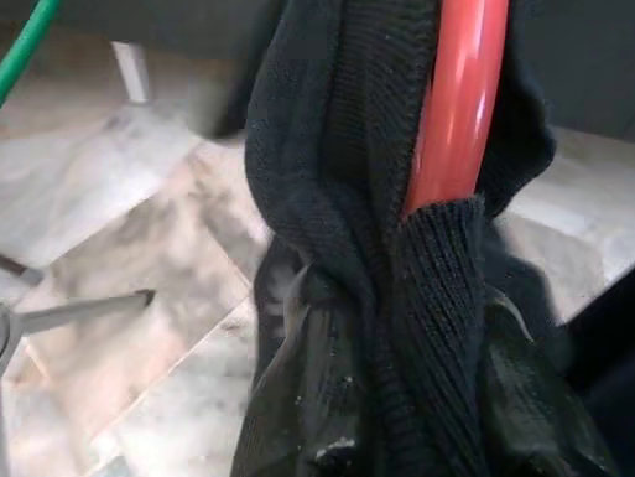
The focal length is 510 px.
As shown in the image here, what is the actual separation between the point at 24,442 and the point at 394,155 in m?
0.857

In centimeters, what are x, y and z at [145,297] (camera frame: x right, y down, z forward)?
(-29.7, 10.3, 88.8)

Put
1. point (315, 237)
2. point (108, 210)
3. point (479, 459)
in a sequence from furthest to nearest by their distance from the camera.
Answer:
point (108, 210)
point (315, 237)
point (479, 459)

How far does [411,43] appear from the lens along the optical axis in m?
0.075

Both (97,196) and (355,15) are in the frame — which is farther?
(97,196)

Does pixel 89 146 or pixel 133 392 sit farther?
pixel 89 146

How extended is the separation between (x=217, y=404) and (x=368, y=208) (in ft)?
2.497

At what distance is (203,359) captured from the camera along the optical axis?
0.829 meters

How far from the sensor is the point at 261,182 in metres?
0.109

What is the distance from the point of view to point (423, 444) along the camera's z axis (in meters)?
0.061

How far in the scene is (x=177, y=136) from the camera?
44.76 inches

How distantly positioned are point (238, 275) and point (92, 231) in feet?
0.966

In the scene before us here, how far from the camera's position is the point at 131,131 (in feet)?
3.741

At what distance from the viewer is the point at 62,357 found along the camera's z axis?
0.826 m

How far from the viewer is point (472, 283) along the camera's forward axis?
6.4 centimetres

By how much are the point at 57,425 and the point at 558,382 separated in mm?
856

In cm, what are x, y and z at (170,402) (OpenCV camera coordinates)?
(-22.7, 25.3, 78.9)

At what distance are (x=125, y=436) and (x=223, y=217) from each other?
0.428 metres

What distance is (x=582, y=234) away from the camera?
1019 millimetres

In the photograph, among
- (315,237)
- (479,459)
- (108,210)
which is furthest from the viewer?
(108,210)

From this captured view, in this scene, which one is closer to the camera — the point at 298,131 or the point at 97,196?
the point at 298,131

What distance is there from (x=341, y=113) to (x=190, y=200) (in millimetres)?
962

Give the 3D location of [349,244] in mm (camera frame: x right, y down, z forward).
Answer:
(5, 1, 85)
